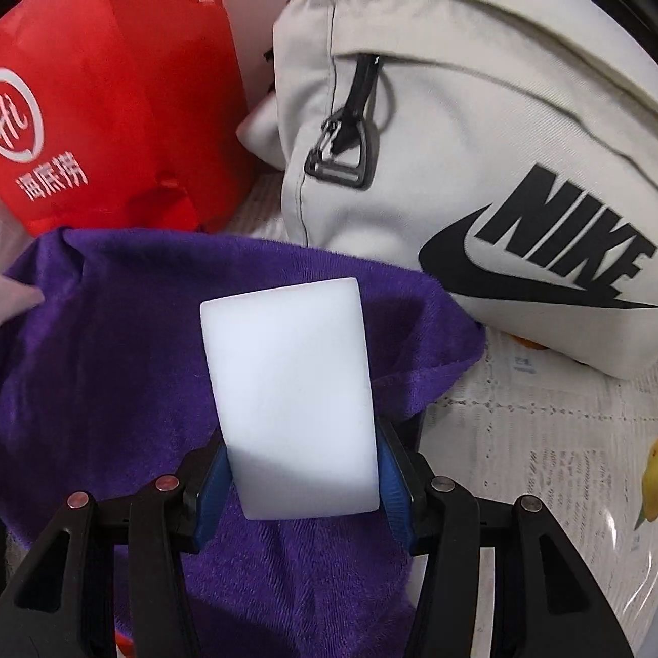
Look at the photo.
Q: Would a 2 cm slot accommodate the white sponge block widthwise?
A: no
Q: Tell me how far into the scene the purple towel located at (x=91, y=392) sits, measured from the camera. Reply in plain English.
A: 16.2 cm or so.
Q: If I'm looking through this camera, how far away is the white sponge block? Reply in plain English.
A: Close to 9.4 cm.
